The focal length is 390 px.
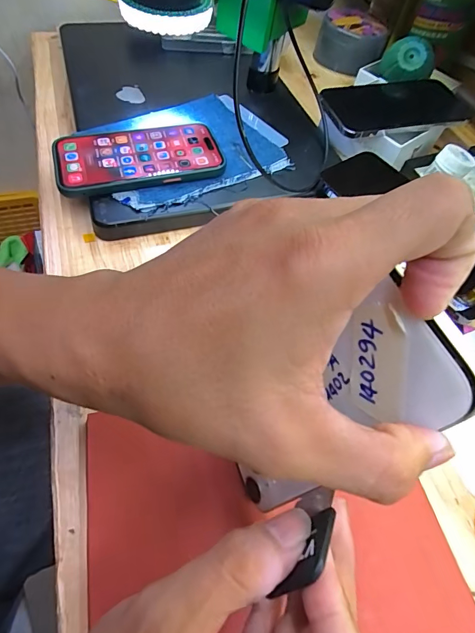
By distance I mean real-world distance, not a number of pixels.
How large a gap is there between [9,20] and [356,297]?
2.315 feet

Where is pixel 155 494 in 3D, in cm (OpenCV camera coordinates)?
(-4.7, 9.5, 23.4)

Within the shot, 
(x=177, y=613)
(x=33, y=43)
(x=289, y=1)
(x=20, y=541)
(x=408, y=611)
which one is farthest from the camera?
(x=33, y=43)

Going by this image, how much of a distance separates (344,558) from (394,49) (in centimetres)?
47.2

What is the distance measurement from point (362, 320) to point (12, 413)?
339mm

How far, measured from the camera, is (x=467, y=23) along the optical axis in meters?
0.44

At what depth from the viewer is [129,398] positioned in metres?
0.12

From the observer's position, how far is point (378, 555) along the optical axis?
0.797 ft

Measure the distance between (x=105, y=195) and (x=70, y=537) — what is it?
0.24 meters

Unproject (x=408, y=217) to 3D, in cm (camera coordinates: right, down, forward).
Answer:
(4.7, -2.9, 10.7)

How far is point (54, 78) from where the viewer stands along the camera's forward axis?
1.397ft

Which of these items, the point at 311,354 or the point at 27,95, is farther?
the point at 27,95

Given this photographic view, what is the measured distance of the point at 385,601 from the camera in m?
0.23

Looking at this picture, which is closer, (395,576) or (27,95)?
(395,576)

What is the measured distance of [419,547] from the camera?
246 millimetres

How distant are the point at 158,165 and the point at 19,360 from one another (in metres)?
0.24

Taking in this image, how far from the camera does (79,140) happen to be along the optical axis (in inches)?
13.18

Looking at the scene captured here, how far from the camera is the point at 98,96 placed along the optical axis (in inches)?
15.29

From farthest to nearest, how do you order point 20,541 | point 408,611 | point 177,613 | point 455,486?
1. point 20,541
2. point 455,486
3. point 408,611
4. point 177,613

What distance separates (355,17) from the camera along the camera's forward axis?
1.565 feet

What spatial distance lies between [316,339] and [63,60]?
0.53 meters

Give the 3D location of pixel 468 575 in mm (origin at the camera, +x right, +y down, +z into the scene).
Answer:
(130, 142, 253)

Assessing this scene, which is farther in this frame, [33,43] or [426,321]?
[33,43]
